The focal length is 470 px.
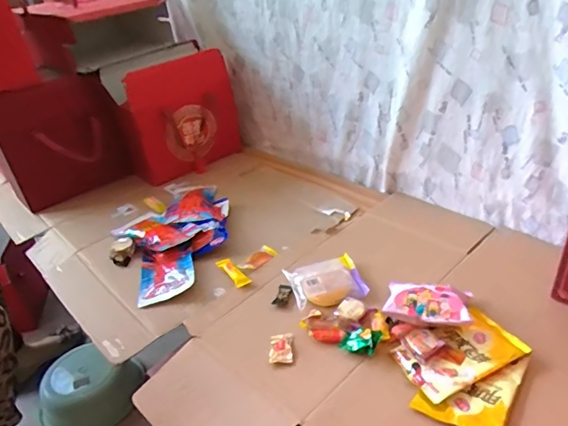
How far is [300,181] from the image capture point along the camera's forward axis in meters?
1.117

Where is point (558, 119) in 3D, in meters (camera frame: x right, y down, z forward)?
(0.419, -0.142, 0.689)

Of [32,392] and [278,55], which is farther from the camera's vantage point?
[32,392]

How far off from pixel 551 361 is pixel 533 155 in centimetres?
33.5

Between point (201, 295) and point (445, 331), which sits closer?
point (445, 331)

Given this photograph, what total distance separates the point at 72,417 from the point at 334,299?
2.512 feet

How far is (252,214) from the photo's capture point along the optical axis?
0.996 meters

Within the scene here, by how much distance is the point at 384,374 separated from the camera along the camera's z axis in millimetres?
598

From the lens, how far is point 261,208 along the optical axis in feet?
3.352

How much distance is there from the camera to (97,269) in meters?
0.872

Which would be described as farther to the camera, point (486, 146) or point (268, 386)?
point (486, 146)

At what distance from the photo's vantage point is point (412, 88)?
2.753ft

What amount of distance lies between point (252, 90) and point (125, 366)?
2.398ft

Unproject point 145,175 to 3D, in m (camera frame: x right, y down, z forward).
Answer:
(-0.376, -0.101, 1.288)

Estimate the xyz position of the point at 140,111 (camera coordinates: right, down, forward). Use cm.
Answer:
(-33.5, -23.8, 110.9)

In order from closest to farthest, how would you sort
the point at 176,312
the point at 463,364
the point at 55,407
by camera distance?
1. the point at 463,364
2. the point at 176,312
3. the point at 55,407

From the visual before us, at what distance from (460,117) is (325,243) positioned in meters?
0.328

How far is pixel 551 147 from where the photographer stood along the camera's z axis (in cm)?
71.5

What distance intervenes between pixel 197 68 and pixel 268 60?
17.8cm

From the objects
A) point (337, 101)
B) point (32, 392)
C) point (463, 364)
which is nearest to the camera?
point (463, 364)

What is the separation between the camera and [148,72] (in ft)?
3.413

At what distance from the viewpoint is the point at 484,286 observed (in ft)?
2.328

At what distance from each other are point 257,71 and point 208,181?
29.2cm
